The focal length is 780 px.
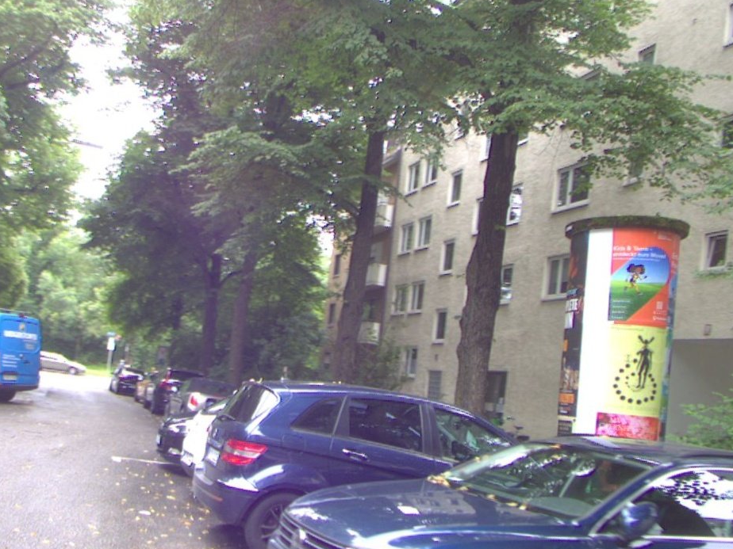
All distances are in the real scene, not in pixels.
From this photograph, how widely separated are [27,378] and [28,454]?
10.1m

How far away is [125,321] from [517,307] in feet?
83.4

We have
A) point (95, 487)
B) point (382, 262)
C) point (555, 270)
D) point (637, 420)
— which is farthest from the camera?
point (382, 262)

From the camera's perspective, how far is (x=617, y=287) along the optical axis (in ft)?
36.4

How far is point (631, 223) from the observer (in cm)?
1110

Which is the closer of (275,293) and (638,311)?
(638,311)

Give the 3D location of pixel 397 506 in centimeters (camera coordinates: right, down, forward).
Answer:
(17, 125, 438)

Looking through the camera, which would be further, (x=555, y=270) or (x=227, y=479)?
(x=555, y=270)

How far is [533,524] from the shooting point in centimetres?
421

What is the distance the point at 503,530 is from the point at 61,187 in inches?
1521

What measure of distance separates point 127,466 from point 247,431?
545 centimetres

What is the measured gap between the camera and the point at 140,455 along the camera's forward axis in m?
12.6

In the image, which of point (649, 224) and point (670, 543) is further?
point (649, 224)

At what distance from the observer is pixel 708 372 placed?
73.9ft

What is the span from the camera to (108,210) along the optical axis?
33.6m

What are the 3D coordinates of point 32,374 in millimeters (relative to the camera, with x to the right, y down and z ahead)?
(-8868, 2502, 19633)

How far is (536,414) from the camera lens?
26.3m

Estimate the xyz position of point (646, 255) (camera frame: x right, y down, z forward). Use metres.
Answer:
(3.53, -0.18, 11.11)

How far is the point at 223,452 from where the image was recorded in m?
6.82

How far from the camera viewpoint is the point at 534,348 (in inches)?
1067

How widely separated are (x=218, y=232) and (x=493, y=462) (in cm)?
3114

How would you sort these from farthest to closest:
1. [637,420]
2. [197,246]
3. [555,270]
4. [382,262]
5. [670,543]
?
[382,262]
[197,246]
[555,270]
[637,420]
[670,543]

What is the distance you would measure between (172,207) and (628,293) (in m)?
25.9
